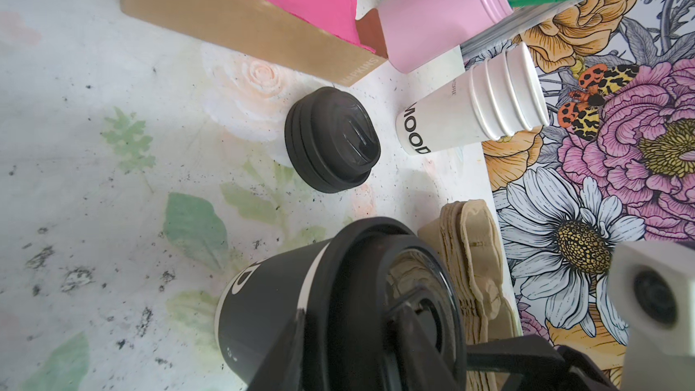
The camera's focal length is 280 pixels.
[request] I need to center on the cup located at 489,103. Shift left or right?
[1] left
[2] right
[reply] [2]
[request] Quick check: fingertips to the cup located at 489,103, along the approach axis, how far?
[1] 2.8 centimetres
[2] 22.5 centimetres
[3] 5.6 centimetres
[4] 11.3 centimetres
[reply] [2]
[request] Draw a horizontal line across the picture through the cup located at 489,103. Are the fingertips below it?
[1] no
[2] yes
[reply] [2]
